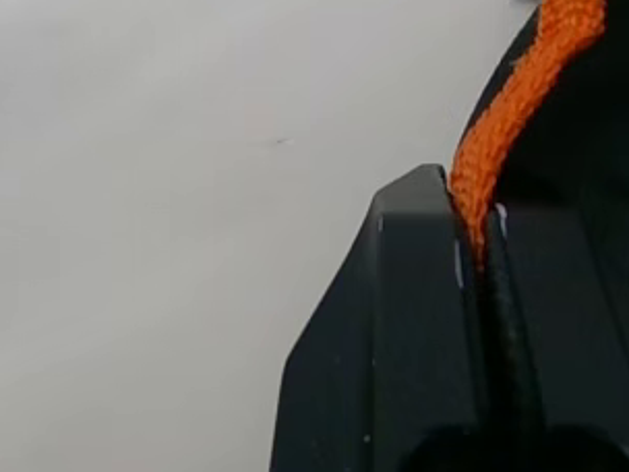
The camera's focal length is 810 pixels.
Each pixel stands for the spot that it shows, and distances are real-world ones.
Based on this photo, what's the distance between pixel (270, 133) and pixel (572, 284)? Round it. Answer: 10 cm
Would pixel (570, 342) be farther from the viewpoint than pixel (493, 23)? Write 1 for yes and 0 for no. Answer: 0
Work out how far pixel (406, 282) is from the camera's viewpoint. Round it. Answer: 7 cm
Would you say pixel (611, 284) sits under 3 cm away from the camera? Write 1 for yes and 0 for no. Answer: 0
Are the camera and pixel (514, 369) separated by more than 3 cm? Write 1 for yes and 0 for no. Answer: 1
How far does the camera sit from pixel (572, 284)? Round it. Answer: 7 cm
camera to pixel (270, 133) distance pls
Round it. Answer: 16 cm
